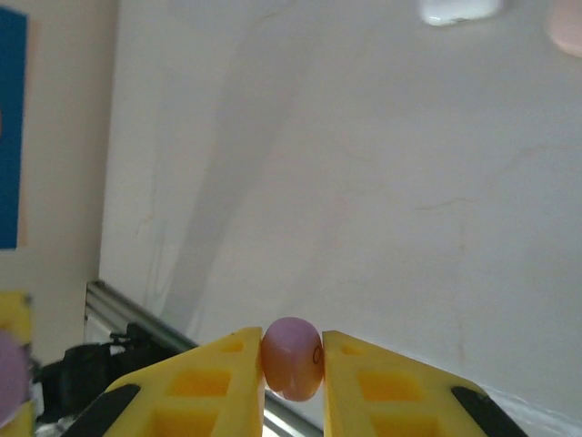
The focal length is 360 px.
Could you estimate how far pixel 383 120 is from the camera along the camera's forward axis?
30.3 cm

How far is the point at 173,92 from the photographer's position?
1.748 ft

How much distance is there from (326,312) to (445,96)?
212 mm

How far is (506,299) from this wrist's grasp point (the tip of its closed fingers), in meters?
0.207

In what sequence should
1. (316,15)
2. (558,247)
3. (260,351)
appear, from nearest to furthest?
(260,351) → (558,247) → (316,15)

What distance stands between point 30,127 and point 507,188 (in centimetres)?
74.9

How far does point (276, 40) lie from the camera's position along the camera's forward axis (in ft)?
1.276

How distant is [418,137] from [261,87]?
0.657ft

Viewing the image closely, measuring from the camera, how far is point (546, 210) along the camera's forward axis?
0.740ft

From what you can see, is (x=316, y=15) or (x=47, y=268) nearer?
(x=316, y=15)

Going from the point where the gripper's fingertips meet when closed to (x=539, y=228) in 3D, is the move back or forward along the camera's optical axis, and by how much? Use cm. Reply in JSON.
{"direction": "forward", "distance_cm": 13.4}

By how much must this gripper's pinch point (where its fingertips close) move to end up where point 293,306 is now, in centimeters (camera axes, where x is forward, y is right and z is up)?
(27.3, 0.3, -5.6)

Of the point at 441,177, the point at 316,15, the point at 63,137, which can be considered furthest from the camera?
the point at 63,137

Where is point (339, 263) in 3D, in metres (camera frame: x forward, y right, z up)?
(0.330, 0.047, -0.041)

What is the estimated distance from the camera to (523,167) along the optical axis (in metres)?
0.234

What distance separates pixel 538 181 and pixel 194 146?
402mm

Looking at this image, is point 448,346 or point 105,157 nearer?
point 448,346

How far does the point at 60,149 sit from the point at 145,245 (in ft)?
0.943

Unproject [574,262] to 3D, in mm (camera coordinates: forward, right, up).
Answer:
(216, 174, -27)

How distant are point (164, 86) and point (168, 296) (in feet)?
1.057

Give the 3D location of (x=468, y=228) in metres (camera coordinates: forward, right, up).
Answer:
(0.256, 0.129, -0.007)

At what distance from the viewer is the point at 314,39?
1.164ft

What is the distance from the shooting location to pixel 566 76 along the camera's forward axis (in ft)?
0.722

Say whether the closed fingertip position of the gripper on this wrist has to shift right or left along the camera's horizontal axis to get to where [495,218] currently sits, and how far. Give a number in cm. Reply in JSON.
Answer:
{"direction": "right", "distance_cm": 14.1}

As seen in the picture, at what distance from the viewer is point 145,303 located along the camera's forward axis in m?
0.580

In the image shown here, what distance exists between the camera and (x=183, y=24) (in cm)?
51.8

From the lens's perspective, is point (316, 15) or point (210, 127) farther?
point (210, 127)
